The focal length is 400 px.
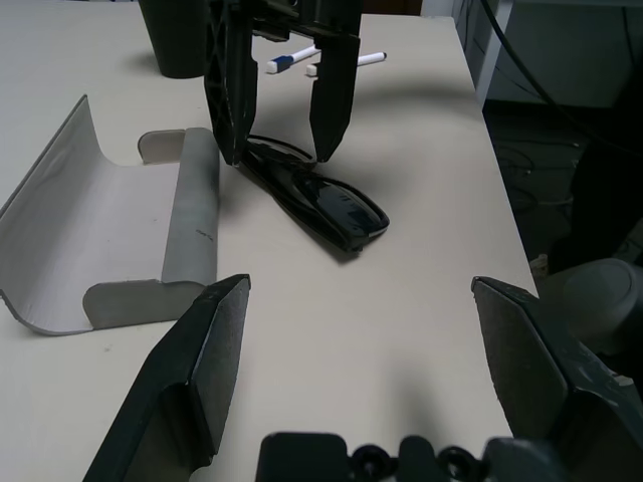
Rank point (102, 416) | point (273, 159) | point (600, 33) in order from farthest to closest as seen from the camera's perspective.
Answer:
point (600, 33), point (273, 159), point (102, 416)

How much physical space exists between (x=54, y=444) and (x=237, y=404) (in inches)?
2.65

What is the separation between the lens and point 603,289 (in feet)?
1.177

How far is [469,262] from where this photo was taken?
21.5 cm

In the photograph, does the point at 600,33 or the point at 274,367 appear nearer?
the point at 274,367

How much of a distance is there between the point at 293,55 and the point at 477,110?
227 millimetres

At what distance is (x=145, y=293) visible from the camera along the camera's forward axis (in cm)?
17.5

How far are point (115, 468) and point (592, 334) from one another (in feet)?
1.329

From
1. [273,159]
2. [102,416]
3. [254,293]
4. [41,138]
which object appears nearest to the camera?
[102,416]

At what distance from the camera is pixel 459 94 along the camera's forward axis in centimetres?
39.3

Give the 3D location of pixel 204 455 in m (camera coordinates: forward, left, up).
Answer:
(0.083, 0.025, -0.045)

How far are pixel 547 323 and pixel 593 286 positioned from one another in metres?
0.348

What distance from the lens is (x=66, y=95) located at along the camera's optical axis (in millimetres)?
390

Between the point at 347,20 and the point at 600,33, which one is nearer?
the point at 347,20

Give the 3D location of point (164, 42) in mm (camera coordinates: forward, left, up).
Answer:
(401, 165, 207)

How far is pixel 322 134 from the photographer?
9.72 inches

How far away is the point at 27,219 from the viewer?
0.602 feet

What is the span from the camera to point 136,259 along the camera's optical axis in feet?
0.706

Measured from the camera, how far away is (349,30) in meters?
0.219

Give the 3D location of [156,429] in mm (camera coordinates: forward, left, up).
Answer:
(69, 30, -33)

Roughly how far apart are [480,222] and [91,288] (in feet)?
0.696

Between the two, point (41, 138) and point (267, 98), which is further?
point (267, 98)

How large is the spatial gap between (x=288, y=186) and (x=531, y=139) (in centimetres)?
184.5
